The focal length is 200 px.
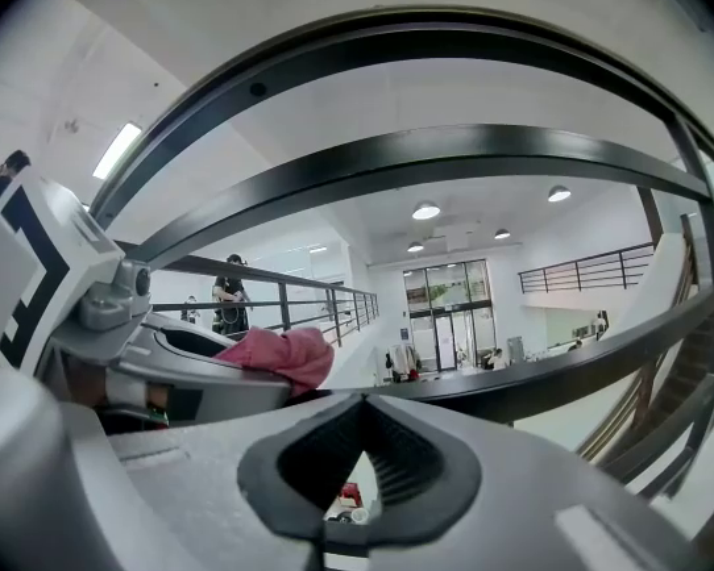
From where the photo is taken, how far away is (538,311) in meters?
6.10

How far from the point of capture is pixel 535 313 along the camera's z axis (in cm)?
612.2

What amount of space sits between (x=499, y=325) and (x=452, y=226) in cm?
430.3

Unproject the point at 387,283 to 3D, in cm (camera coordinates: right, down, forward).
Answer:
(115.7, -8.1, 738.4)

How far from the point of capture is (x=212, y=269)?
877mm

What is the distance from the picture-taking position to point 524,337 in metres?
6.16

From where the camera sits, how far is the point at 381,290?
7.40 metres

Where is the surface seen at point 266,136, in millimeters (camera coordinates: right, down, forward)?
(-741, -1229, 1366)

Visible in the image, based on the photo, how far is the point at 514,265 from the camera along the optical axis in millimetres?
6458

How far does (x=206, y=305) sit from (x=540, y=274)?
794.3cm

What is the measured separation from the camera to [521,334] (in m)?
6.22

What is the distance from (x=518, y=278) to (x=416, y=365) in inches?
203.82

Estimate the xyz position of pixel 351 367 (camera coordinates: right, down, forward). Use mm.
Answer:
(-69, 909, 2092)

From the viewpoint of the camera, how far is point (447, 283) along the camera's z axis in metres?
7.22

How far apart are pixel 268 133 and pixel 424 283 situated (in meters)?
6.95

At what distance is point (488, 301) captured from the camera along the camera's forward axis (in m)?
6.87

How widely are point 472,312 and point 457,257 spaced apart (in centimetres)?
220.9
